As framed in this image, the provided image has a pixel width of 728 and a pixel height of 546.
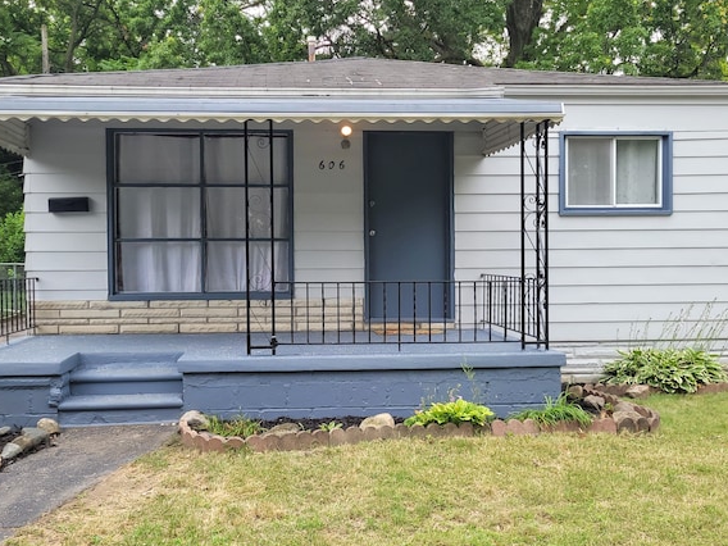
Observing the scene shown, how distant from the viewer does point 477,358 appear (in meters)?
5.08

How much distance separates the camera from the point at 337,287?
20.0 feet

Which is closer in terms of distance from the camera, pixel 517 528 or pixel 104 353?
pixel 517 528

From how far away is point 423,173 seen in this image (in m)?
6.76

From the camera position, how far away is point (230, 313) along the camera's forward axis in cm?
648

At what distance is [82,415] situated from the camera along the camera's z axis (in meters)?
4.96

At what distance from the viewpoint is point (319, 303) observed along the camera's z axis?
21.6 feet

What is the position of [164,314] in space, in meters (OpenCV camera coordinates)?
(-2.09, 0.44, 6.43)

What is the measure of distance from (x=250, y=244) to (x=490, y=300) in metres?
2.57

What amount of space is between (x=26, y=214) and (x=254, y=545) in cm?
468

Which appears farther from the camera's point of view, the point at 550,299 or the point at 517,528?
the point at 550,299

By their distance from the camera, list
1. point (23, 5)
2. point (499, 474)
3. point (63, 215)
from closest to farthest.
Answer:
point (499, 474) → point (63, 215) → point (23, 5)

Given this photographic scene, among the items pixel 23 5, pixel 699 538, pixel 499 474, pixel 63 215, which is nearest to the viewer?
pixel 699 538

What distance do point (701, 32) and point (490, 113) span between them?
523 inches

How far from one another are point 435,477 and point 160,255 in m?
4.00

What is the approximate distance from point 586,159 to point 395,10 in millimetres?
10071

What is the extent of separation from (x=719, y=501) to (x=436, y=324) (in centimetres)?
344

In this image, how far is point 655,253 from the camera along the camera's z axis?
6711mm

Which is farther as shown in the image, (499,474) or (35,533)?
(499,474)

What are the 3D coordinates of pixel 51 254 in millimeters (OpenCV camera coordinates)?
(-3188, -189, 6268)

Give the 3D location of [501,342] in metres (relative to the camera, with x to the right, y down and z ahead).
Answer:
(1.26, 0.64, 5.68)

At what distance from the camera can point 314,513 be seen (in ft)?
10.9

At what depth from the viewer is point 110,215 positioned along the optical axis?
6.31 m
